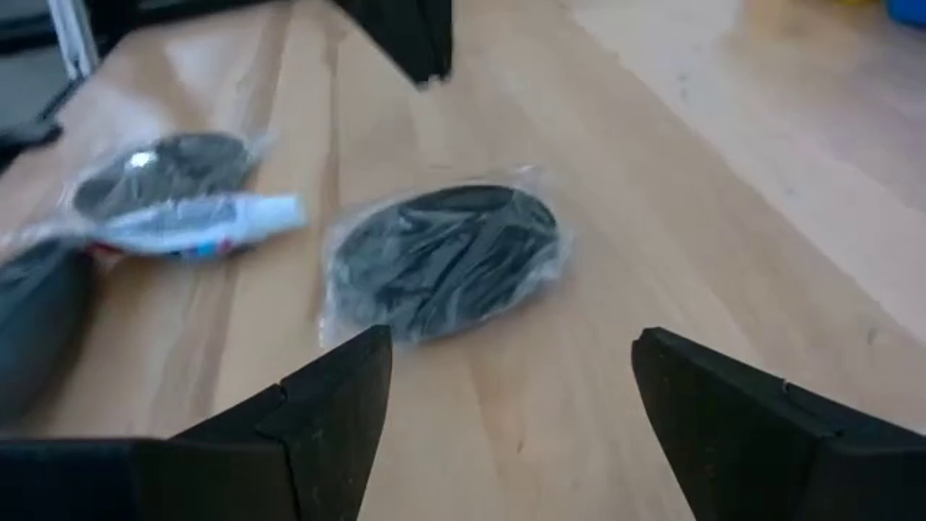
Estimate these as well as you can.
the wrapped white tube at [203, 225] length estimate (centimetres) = 9
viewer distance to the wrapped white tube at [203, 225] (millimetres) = 211
